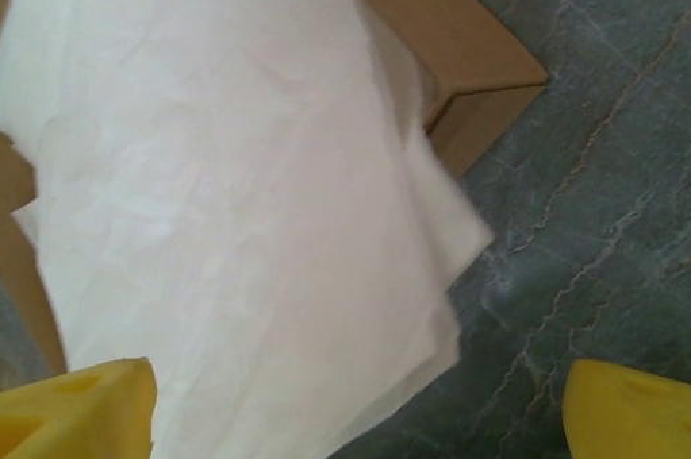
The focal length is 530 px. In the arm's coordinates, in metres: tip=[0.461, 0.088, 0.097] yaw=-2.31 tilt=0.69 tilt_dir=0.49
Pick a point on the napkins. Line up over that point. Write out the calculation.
Napkins: at (219, 178)
Going straight down, the gripper lands at: (361, 385)
Error right in the image ≈ -0.083 m
Error up in the image ≈ 0.020 m
Image right, in the arm's axes = (cos(yaw), sin(yaw)) = (cos(-2.31), sin(-2.31)) = (-0.674, -0.739)
Image up, in the arm's axes = (-sin(yaw), cos(yaw)) = (0.739, -0.674)
Move = error right × image right + error up × image up = -0.083 × (-0.674, -0.739) + 0.020 × (0.739, -0.674) = (0.071, 0.048) m
Target = tip + move = (0.461, 0.088) + (0.071, 0.048) = (0.532, 0.136) m
Length of the move = √(0.071² + 0.048²) = 0.086 m
Lined up already (within 0.02 m)? 0.086 ≥ 0.02, so no
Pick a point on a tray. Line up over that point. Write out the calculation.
Tray: at (463, 50)
Going straight down, the gripper lands at: (361, 385)
Error right in the image ≈ -0.002 m
Error up in the image ≈ 0.058 m
Image right, in the arm's axes = (cos(yaw), sin(yaw)) = (cos(-2.31), sin(-2.31)) = (-0.674, -0.739)
Image up, in the arm's axes = (-sin(yaw), cos(yaw)) = (0.739, -0.674)
Move = error right × image right + error up × image up = -0.002 × (-0.674, -0.739) + 0.058 × (0.739, -0.674) = (0.044, -0.038) m
Target = tip + move = (0.461, 0.088) + (0.044, -0.038) = (0.505, 0.050) m
Length of the move = √(0.044² + (-0.038)²) = 0.058 m
Lined up already (within 0.02 m)? 0.058 ≥ 0.02, so no
